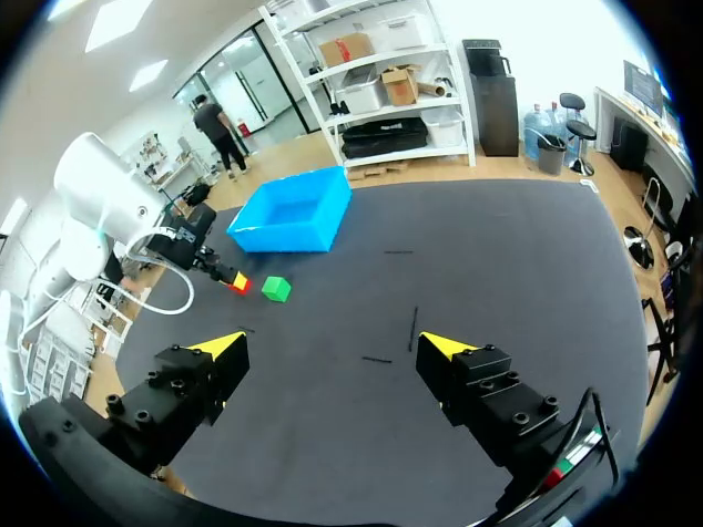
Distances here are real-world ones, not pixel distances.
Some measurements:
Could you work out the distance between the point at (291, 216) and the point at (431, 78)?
Roughly 185.0 centimetres.
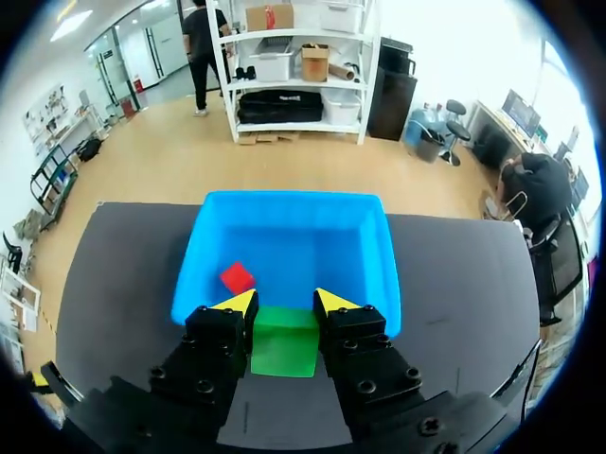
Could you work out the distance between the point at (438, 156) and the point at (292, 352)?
Roughly 226.1 centimetres.
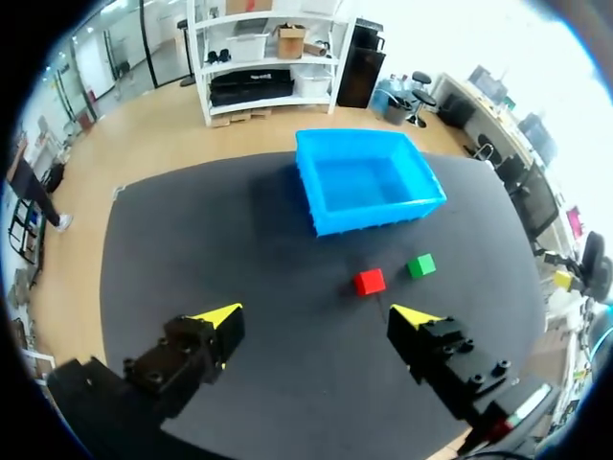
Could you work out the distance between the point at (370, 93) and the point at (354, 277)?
Roughly 205.0 centimetres.
